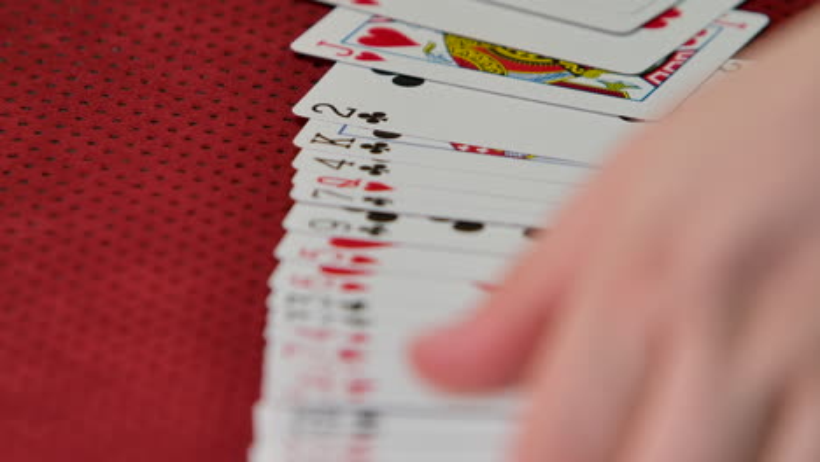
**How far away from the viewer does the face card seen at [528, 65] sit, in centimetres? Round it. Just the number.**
48

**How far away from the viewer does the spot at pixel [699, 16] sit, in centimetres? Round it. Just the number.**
51

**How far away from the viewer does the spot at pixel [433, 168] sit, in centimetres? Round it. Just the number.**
44

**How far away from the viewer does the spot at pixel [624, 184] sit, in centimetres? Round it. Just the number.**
30

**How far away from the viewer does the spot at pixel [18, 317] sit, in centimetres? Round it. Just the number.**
39

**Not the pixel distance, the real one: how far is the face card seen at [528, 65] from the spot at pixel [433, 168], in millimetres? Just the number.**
56

